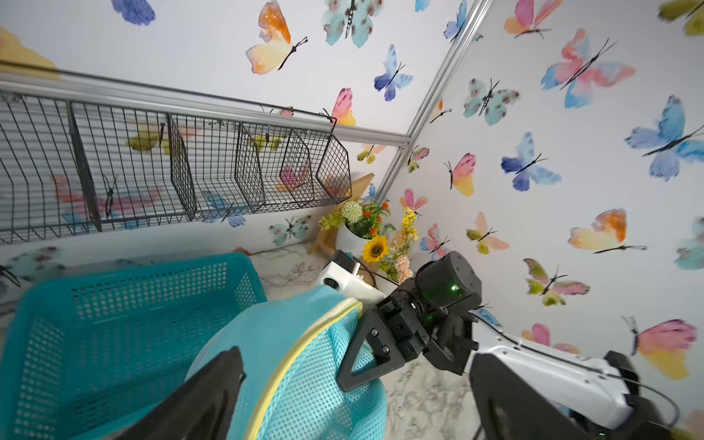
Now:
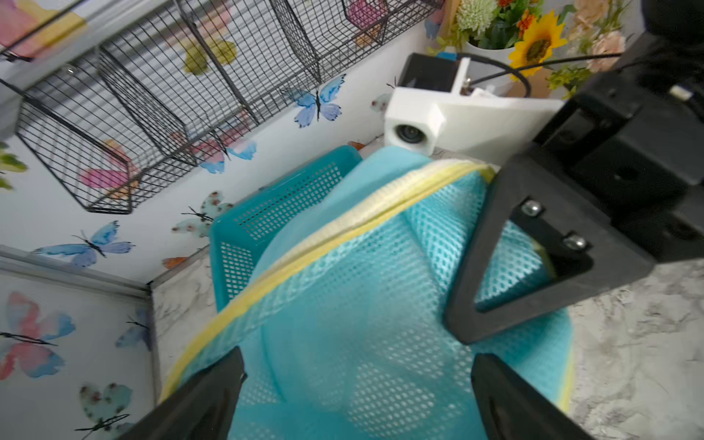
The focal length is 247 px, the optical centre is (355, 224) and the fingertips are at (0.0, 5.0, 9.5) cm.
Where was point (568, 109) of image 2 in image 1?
[388, 299]
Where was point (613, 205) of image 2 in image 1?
[396, 337]
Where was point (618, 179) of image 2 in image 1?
[398, 327]
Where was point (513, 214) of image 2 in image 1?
[368, 334]
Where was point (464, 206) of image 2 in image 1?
[350, 326]
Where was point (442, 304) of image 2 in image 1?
[336, 371]
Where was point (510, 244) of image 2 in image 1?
[364, 347]
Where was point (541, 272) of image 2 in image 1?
[372, 362]
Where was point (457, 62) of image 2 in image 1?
[355, 262]
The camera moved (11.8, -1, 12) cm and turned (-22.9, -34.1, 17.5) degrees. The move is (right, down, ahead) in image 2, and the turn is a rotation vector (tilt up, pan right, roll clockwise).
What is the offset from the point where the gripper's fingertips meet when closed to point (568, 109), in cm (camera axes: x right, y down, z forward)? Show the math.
Match in image 1: (388, 299)
Lens distortion: small, but non-square pixels can throw off triangulation
Depth: about 10.1 cm
Right of the camera: about 8.7 cm
Down from the camera: about -4.4 cm
Offset = (right, down, depth) - fingertips = (8.7, -4.4, 10.1) - (0.0, 5.0, 9.5) = (8.7, -9.4, 0.6) cm
Is that point where the fingertips would close? no
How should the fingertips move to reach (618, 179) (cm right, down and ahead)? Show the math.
Match in image 1: (398, 327)
Lens distortion: small, but non-square pixels can throw off triangulation
Depth: about 9.0 cm
Right of the camera = (x - centre x) * depth / focal length = (618 - 355) * 9.0 / 247 = 9.6 cm
Down from the camera = (y - centre y) * depth / focal length = (179 - 224) * 9.0 / 247 = -1.6 cm
Offset = (right, down, depth) - fingertips = (9.6, -1.6, 9.0) - (0.0, 5.0, 9.5) = (9.6, -6.6, -0.5) cm
Is that point where the fingertips would close? no
